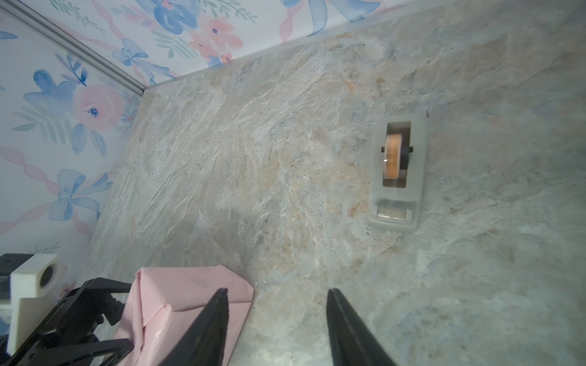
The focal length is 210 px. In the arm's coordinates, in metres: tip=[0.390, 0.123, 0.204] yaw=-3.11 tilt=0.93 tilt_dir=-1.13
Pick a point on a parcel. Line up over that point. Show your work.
Parcel: at (190, 291)
Going straight down, the gripper lands at: (348, 278)
Gap right in the image ≈ -0.164 m
Gap up in the image ≈ -0.012 m
Image right, in the arm's axes = (cos(yaw), sin(yaw)) = (cos(-3.11), sin(-3.11)) = (-1.000, -0.032)
Image up, in the arm's axes = (-sin(yaw), cos(yaw)) = (0.032, -1.000)
Move = gap right * image right + gap up * image up = -0.164 * (-1.000, -0.032) + (-0.012) * (0.032, -1.000) = (0.164, 0.017) m
Goal = tip + move = (0.390, 0.123) + (0.164, 0.017) = (0.554, 0.140) m
Distance to move = sqrt(0.164^2 + 0.017^2) = 0.165 m
Lined up before moving (within 0.02 m)? 0.165 >= 0.02, so no
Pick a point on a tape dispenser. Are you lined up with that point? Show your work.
Tape dispenser: at (397, 177)
Going straight down, the gripper lands at: (348, 278)
Gap right in the image ≈ 0.071 m
Gap up in the image ≈ 0.096 m
Image right, in the arm's axes = (cos(yaw), sin(yaw)) = (cos(-3.11), sin(-3.11)) = (-1.000, -0.032)
Image up, in the arm's axes = (-sin(yaw), cos(yaw)) = (0.032, -1.000)
Move = gap right * image right + gap up * image up = 0.071 * (-1.000, -0.032) + 0.096 * (0.032, -1.000) = (-0.068, -0.098) m
Goal = tip + move = (0.390, 0.123) + (-0.068, -0.098) = (0.322, 0.025) m
Distance to move = sqrt((-0.068)^2 + (-0.098)^2) = 0.119 m
Lined up (within 0.02 m)? 0.119 >= 0.02, so no
